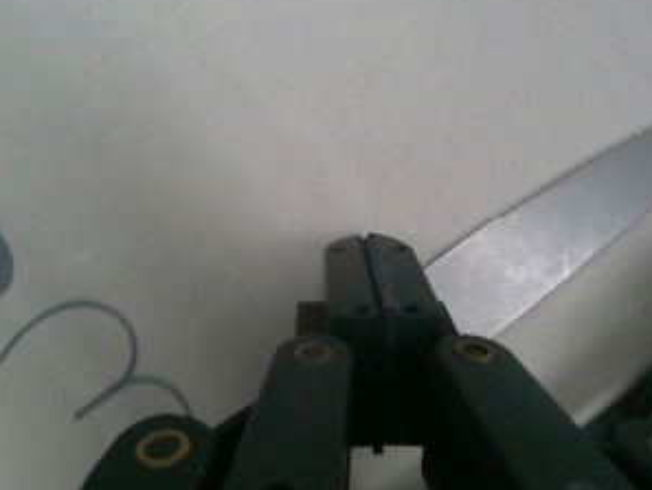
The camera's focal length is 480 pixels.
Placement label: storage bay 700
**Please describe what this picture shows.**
A black robotic gripper with closed fingers is positioned over a pale surface bearing grey markings, with a metal blade lying to the right.

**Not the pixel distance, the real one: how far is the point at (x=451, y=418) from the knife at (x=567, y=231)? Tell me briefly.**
approx 66 millimeters

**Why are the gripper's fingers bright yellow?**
The gripper's fingers are not bright yellow; they are black.

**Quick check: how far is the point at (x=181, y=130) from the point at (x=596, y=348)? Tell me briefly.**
~109 millimeters

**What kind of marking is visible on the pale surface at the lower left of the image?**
A curved grey line

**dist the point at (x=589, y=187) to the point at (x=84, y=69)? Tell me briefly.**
About 123 millimeters, straight-line.

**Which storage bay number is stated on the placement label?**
Storage bay 700

